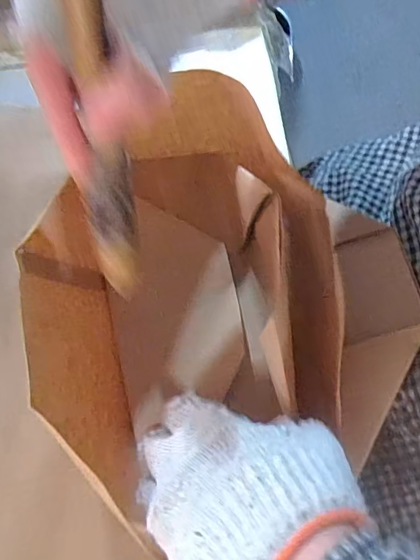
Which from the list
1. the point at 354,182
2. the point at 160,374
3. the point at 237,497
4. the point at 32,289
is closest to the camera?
the point at 237,497

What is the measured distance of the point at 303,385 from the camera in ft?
0.987

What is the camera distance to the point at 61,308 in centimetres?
27.7

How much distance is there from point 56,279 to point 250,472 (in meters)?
0.157

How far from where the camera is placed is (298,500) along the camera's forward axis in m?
0.173

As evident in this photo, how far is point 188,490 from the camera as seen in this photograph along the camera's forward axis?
20.4 centimetres

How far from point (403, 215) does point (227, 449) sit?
0.229m

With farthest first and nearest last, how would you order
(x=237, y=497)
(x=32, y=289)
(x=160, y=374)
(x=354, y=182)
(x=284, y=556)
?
(x=354, y=182) → (x=160, y=374) → (x=32, y=289) → (x=237, y=497) → (x=284, y=556)

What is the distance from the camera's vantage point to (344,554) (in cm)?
15.3

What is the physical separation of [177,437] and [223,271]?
5.26 inches

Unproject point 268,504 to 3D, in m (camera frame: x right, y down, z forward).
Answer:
(0.023, 0.083, 0.178)

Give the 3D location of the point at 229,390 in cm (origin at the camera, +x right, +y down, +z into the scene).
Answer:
(1.3, 7.1, 30.7)

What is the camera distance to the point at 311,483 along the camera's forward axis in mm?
181

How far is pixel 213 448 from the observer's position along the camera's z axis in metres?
0.208

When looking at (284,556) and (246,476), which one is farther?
(246,476)

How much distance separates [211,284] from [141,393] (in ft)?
0.283

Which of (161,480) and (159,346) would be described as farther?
(159,346)

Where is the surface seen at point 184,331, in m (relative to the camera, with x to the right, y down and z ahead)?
(-0.017, 0.035, 0.329)

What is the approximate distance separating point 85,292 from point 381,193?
295 millimetres

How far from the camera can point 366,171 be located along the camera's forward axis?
449mm

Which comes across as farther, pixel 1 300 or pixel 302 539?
pixel 1 300

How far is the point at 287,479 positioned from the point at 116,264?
13.1 centimetres

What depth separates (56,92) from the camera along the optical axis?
7.59 inches
